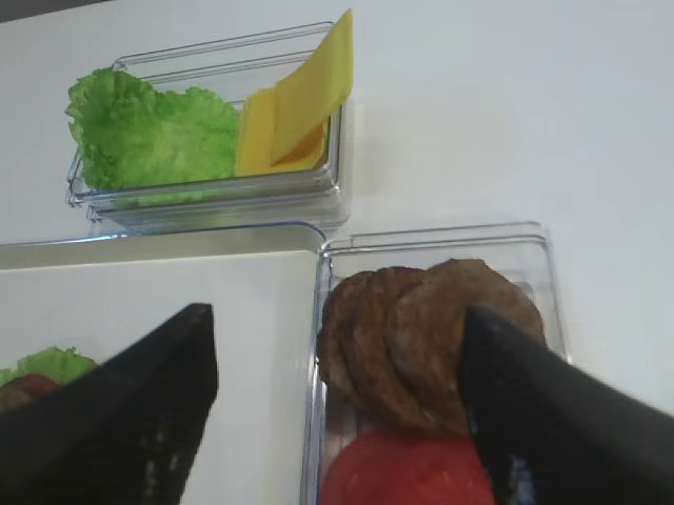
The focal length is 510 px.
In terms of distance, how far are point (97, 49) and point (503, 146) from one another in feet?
1.47

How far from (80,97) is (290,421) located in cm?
27.1

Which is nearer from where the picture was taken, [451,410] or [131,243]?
[451,410]

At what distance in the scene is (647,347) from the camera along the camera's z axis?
288mm

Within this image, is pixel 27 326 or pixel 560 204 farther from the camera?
pixel 27 326

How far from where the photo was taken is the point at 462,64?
422 mm

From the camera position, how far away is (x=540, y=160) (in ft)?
1.19

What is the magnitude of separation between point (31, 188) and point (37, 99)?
0.410 ft

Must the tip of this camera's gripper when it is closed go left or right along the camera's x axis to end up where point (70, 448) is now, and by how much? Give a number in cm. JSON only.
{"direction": "left", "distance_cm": 3.1}

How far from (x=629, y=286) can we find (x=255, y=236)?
242mm

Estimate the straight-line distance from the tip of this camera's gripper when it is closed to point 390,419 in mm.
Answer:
150

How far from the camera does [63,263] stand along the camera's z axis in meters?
0.42

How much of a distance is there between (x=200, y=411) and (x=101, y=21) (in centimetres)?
60.6

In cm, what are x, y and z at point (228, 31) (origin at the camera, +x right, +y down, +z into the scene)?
(-11.3, -20.8, 52.3)

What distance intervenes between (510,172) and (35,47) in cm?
55.3

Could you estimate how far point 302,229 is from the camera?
14.12 inches

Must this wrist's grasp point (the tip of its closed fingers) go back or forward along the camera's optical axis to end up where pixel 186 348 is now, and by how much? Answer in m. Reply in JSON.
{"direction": "back", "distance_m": 0.022}

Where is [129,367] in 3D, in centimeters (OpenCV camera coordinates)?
(-3.5, 2.2, 8.6)

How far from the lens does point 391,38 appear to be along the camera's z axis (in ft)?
1.51

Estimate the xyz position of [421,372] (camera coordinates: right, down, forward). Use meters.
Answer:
(0.040, 0.067, 0.252)

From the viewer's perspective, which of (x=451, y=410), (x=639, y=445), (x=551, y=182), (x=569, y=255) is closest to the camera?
(x=639, y=445)

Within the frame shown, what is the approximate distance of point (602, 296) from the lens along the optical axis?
1.007 feet

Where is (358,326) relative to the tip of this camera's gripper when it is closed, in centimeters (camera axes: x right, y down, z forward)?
(1.0, 2.2, 14.7)

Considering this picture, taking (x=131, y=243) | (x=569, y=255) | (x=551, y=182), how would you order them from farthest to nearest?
(x=131, y=243)
(x=551, y=182)
(x=569, y=255)

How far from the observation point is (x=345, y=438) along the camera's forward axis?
0.28 metres

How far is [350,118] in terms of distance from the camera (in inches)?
16.37

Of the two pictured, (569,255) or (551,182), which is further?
(551,182)
